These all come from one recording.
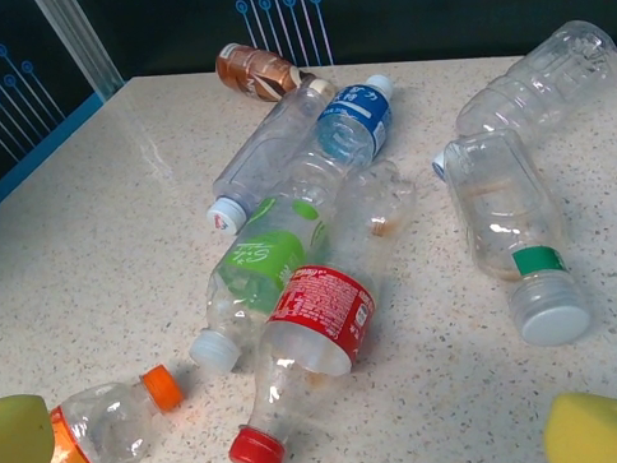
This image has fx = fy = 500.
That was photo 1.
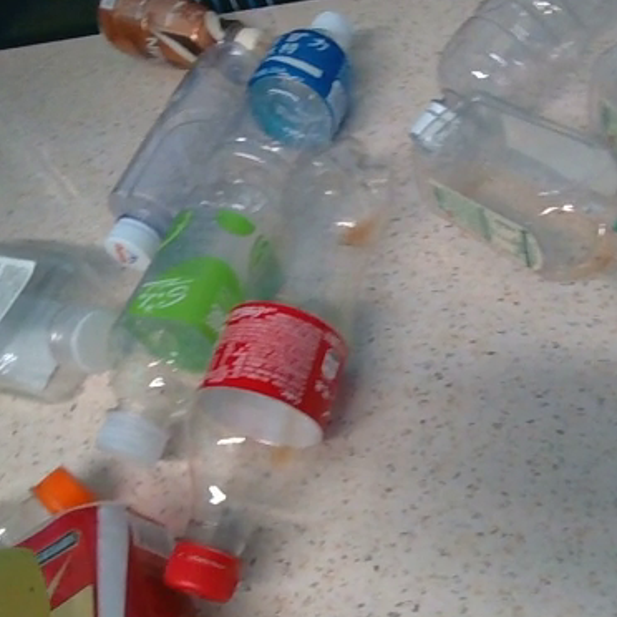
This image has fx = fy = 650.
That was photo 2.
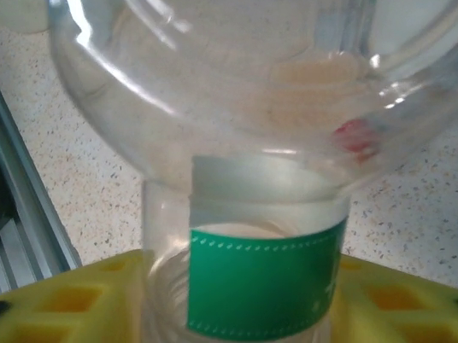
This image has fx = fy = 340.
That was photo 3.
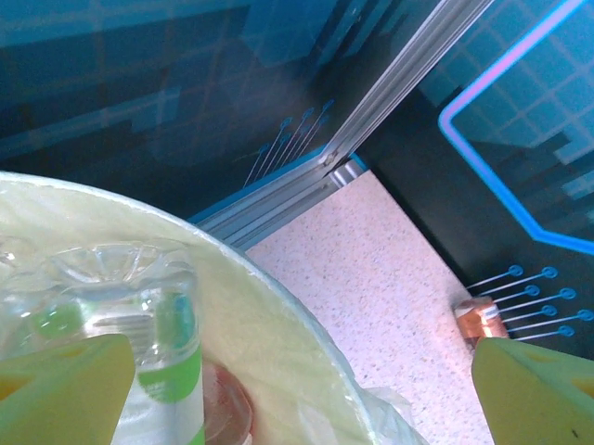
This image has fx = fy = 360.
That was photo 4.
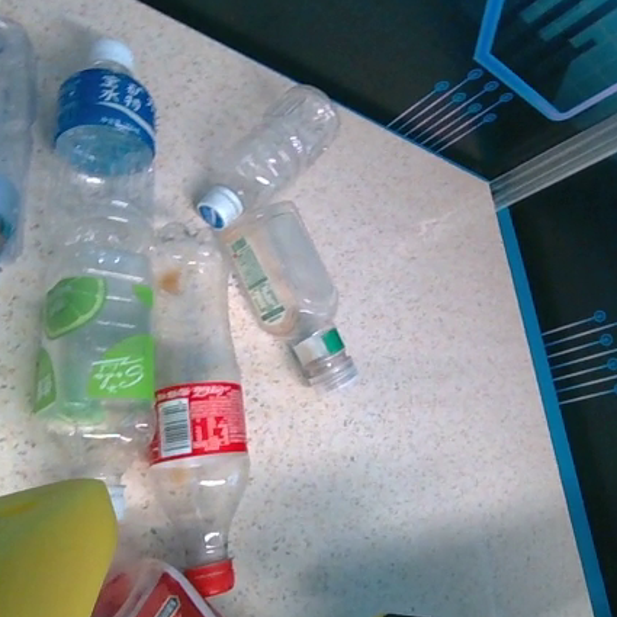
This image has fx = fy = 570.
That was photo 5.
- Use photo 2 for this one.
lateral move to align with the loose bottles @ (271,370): 38 mm left
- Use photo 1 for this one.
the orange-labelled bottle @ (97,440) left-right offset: 124 mm left
